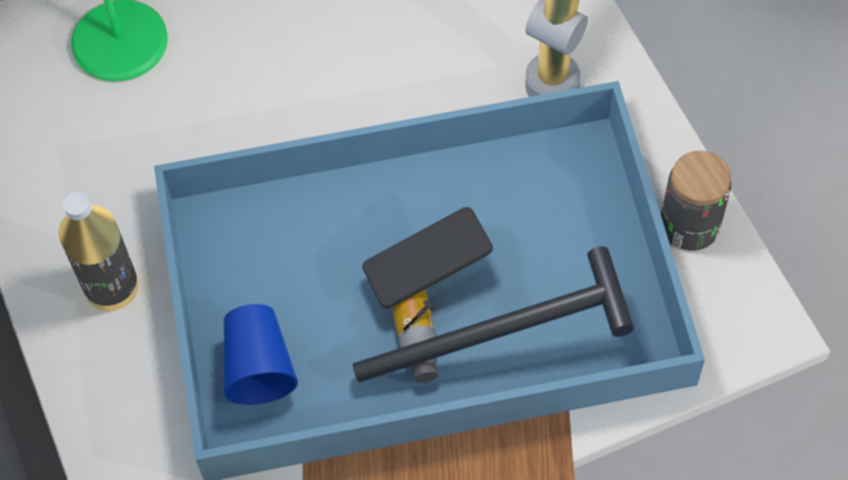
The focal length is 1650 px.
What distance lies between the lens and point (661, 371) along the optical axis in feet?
6.337

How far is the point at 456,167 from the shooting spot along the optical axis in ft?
7.036

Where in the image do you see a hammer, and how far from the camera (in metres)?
[514,322], 1.945 metres

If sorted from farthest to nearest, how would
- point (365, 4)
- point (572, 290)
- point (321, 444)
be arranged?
point (365, 4) > point (572, 290) > point (321, 444)

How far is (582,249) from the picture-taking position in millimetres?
2082

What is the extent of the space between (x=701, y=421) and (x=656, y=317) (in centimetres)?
97.8

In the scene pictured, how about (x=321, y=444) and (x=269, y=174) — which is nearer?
(x=321, y=444)

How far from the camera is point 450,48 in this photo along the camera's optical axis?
223.8cm

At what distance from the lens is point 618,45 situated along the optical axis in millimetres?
2233

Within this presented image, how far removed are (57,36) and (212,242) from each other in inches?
15.77

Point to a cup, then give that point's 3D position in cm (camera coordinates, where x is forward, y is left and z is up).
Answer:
(256, 357), at (192.9, 19.5, -13.7)

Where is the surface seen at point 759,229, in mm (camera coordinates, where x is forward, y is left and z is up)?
(3145, -638, 20)

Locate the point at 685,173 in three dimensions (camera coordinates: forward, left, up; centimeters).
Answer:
(198.5, -31.4, 8.0)

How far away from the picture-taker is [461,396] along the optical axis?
1991 millimetres

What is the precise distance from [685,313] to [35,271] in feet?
2.668

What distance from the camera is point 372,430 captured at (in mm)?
1913

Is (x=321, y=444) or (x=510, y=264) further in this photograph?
(x=510, y=264)

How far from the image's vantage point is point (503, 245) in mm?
2088

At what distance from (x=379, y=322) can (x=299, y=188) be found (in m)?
0.220
